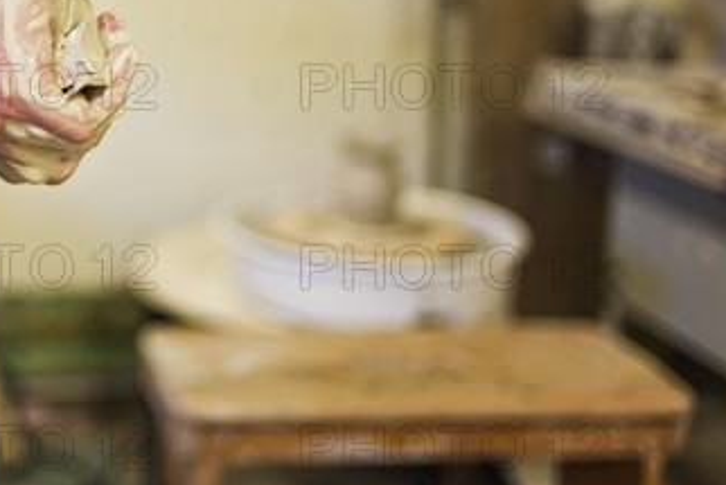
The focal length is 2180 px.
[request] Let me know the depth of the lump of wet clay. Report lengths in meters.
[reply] Looks like 1.20m.
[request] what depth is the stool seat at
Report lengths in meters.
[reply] 2.01m.
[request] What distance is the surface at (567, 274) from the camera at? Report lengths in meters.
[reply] About 2.88m.
